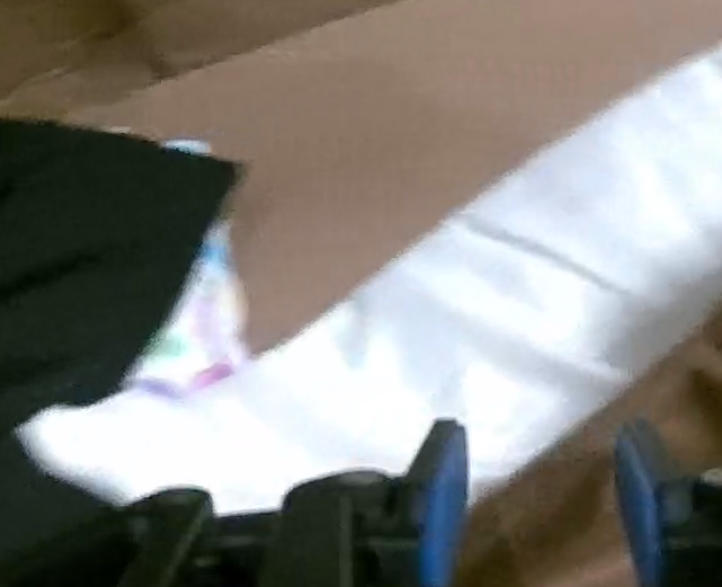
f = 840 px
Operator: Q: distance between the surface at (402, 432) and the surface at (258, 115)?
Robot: Best guess: 6.6 inches.
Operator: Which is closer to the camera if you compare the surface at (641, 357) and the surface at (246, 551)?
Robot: It looks like the surface at (246, 551) is nearer.
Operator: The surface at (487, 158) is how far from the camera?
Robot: About 11.4 inches.
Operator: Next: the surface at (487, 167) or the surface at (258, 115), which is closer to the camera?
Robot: The surface at (487, 167) is in front.
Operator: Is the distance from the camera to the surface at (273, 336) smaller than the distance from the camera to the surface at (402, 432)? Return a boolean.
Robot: false
